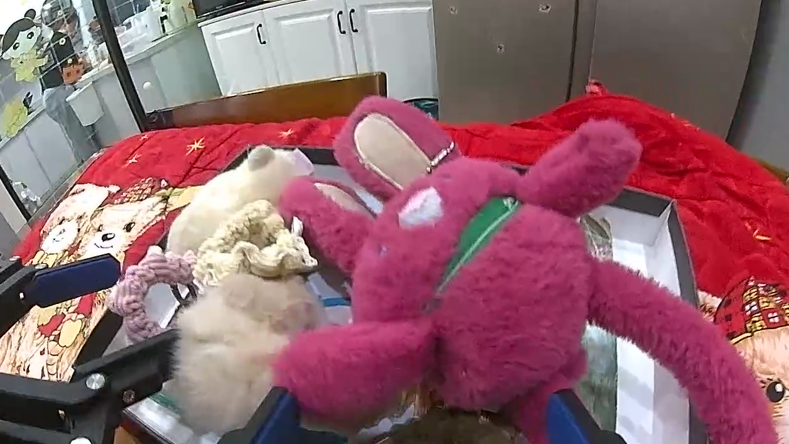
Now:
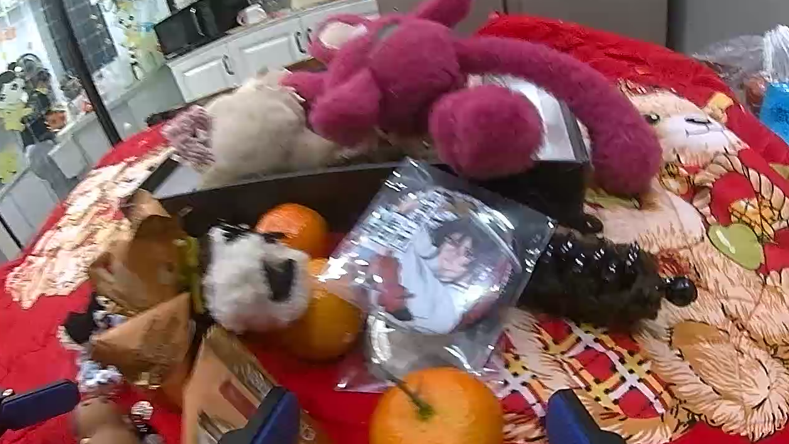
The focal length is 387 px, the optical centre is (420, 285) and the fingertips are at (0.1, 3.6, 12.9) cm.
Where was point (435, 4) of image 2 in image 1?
[568, 174]
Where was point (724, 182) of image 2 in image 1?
out of view
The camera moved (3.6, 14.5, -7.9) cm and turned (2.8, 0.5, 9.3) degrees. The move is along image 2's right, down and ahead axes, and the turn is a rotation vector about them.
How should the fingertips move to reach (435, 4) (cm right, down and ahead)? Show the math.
In image 1: (568, 174)
Lens distortion: too large to triangulate
Depth ~ 20.3 cm
Right of the camera ~ 1.0 cm
Down from the camera ~ -18.3 cm
From the fingertips = (right, down, depth) - fingertips = (1.0, -18.3, 20.3) - (0.1, 3.6, 12.9) = (0.9, -21.9, 7.4) cm
Is that point where the fingertips would close? no
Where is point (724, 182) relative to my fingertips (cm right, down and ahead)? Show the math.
In image 1: out of view, so can't triangulate
Depth ~ 16.8 cm
Right of the camera ~ 17.8 cm
Down from the camera ~ -6.0 cm
From the fingertips = (right, down, depth) - fingertips = (17.8, -6.0, 16.8) - (0.1, 3.6, 12.9) = (17.7, -9.6, 3.9) cm
Is that point where the fingertips would close? no
